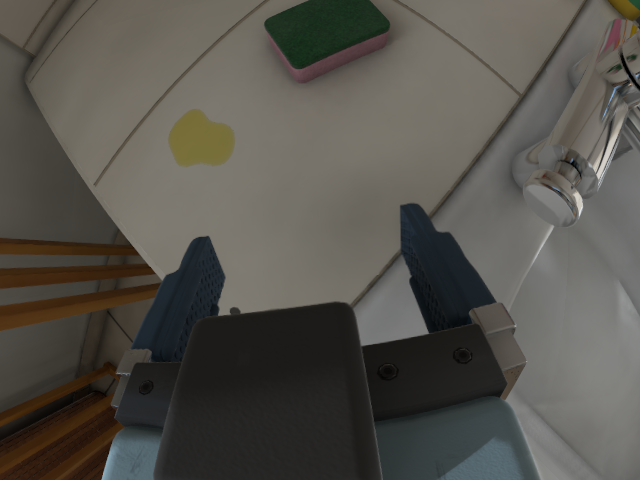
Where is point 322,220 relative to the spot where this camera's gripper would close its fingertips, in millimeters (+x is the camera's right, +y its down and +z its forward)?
(9, -17, 88)

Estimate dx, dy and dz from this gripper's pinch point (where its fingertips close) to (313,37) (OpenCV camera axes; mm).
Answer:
(1, -167, 64)

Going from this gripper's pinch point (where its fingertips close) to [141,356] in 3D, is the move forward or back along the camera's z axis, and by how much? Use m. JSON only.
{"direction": "back", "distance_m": 0.071}

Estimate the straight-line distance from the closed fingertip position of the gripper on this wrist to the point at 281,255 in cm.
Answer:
9.2

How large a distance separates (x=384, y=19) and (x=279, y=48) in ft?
0.31

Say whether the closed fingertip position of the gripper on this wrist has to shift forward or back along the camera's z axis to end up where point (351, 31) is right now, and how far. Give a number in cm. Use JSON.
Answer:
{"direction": "forward", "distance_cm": 6.2}

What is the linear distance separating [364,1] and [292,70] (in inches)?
3.72

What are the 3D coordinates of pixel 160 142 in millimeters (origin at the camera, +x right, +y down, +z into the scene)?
(-148, -90, 258)

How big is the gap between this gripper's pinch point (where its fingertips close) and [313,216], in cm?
9.1

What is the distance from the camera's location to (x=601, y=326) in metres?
0.56

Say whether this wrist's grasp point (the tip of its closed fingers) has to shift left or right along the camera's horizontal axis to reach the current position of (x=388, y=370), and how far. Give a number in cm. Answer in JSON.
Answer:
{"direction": "right", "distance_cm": 2.2}

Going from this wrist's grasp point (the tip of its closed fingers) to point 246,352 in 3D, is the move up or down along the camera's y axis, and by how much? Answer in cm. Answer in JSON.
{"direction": "down", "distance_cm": 1.7}

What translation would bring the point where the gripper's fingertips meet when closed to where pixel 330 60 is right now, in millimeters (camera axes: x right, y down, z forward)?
(15, -151, 76)

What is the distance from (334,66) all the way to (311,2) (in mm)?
66

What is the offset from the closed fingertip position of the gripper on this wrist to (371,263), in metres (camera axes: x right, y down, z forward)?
(0.047, 0.017, 0.084)

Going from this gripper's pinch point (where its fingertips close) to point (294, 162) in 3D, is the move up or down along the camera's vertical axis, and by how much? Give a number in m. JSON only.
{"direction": "up", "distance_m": 0.064}

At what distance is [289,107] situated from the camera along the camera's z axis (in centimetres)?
25.2

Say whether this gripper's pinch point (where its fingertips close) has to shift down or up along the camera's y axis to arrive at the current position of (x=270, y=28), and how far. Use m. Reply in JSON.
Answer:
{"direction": "up", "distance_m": 0.181}

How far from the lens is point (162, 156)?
257mm

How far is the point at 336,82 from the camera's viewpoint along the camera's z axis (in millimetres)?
250
